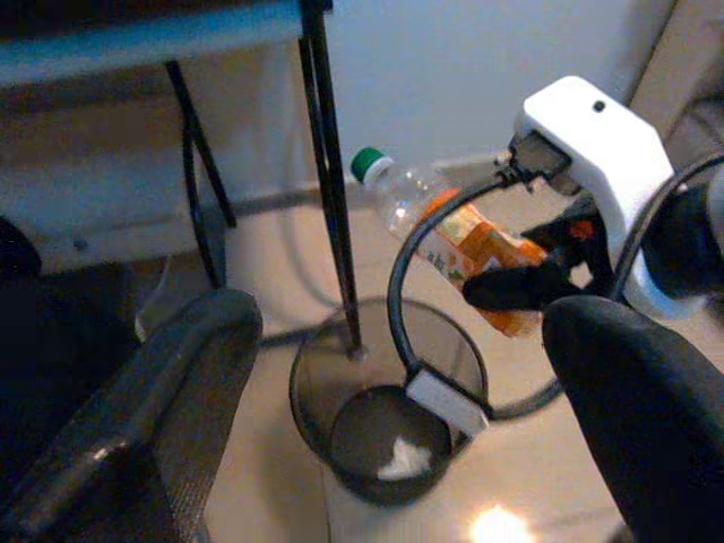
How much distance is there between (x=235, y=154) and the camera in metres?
0.906

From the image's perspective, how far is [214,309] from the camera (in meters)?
0.081

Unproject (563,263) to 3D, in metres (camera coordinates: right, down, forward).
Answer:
(0.093, -0.004, 0.216)

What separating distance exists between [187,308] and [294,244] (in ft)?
2.872

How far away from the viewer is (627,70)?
93.8cm

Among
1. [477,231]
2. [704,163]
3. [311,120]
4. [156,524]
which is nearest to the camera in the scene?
[156,524]

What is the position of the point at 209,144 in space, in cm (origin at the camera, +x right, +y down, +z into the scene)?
(-29.9, -24.3, 87.5)

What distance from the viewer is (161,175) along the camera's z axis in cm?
69.4

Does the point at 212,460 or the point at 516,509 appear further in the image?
the point at 516,509

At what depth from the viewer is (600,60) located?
91.5 cm

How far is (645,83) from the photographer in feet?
2.961

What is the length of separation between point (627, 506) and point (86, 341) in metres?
0.458

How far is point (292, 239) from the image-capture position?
0.955 m

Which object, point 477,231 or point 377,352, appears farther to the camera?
point 377,352

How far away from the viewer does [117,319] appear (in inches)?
17.81

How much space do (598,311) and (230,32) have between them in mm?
373

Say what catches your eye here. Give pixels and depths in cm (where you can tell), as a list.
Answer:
- bottle (458,232): 28.3 cm
- wastebasket (311,390)
- crumpled white scrap (406,458): 74.7 cm

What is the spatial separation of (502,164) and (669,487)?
15.1 centimetres
